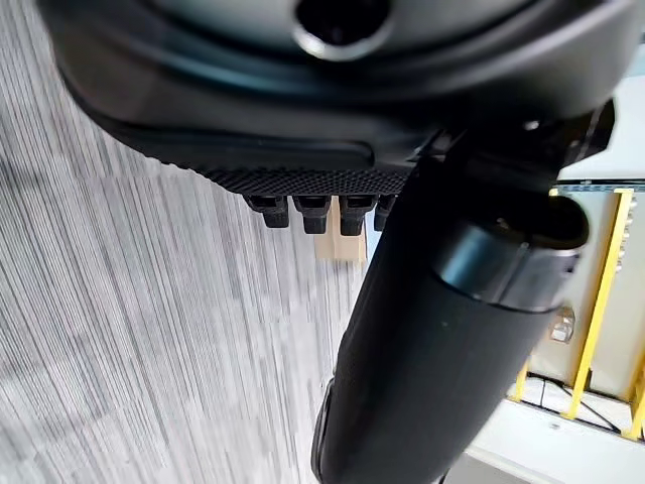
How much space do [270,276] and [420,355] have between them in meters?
0.906

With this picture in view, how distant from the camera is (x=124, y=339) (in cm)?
63.3

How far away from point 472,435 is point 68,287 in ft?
2.317

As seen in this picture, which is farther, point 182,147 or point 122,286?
point 122,286

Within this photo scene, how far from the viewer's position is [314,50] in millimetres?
41

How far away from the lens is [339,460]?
73 millimetres

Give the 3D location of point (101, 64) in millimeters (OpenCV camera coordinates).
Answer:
(-34, -27, 43)

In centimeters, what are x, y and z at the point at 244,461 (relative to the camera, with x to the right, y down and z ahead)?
(-29.3, 63.5, 95.2)

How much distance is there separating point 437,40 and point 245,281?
870 mm

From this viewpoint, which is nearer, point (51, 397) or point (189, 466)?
point (51, 397)

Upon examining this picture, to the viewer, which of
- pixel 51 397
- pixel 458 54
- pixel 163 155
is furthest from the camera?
pixel 51 397

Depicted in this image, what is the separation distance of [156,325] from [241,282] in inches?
9.02

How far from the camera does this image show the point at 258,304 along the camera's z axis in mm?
907

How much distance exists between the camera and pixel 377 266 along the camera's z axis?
59 millimetres

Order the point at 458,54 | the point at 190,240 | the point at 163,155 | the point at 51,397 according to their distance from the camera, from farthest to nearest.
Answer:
the point at 190,240 → the point at 51,397 → the point at 163,155 → the point at 458,54

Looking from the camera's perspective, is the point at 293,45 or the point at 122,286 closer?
the point at 293,45

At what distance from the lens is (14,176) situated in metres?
0.469

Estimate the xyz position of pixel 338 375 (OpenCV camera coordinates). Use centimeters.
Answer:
(0.0, 2.9, 7.3)

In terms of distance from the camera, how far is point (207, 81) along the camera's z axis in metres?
0.043

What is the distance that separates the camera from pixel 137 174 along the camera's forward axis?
0.608 meters

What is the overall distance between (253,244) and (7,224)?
48.4 cm

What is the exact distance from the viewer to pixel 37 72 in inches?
18.45

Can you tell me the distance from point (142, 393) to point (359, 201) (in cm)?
77.1
